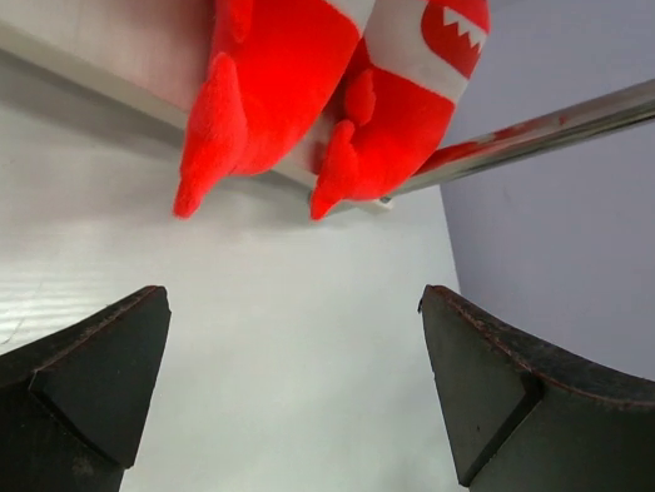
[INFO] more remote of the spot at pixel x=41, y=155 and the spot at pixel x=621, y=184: the spot at pixel x=621, y=184
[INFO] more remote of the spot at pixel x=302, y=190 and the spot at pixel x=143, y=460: the spot at pixel x=302, y=190
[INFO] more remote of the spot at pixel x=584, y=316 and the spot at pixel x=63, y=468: the spot at pixel x=584, y=316
